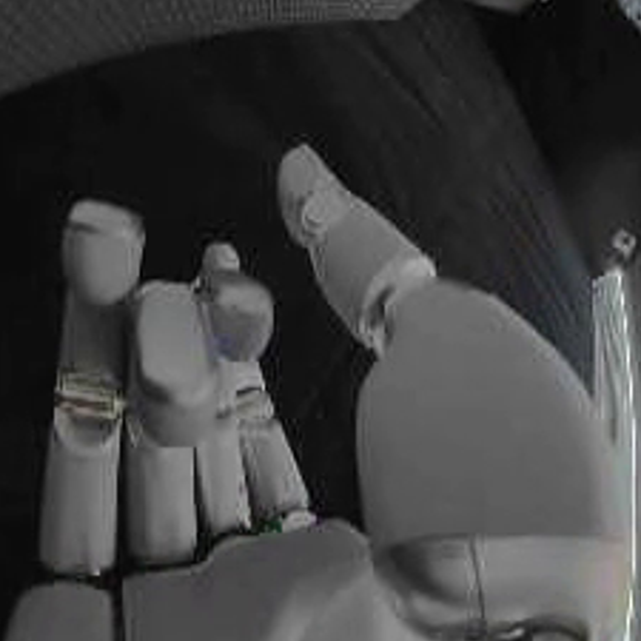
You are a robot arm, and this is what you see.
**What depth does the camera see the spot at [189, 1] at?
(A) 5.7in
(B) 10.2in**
B

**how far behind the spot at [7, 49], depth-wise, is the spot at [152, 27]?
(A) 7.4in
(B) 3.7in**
B

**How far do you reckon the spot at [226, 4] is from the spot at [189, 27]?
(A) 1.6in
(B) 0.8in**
A

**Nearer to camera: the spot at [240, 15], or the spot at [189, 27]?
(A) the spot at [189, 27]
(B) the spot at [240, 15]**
A

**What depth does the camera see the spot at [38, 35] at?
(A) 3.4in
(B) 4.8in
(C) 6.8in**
C

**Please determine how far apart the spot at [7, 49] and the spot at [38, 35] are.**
0.9in

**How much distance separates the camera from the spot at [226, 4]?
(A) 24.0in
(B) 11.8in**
B

